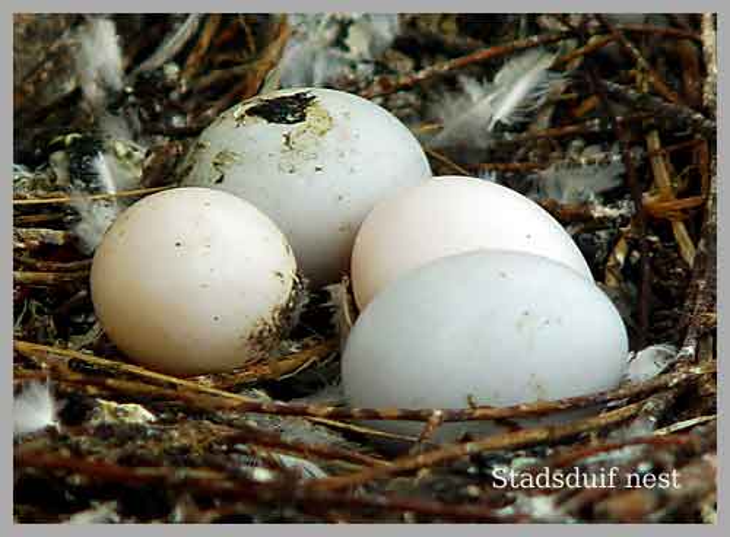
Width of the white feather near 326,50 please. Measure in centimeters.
About 1.2 cm across.
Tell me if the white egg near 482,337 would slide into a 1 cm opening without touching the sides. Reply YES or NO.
NO
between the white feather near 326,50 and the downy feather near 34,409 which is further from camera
The white feather is the more distant one.
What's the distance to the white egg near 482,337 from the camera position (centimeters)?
Approximately 25.2 cm.
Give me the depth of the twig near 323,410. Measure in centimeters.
Roughly 25.1 cm from the viewpoint.
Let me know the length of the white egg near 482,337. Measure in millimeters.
That's around 37 mm.
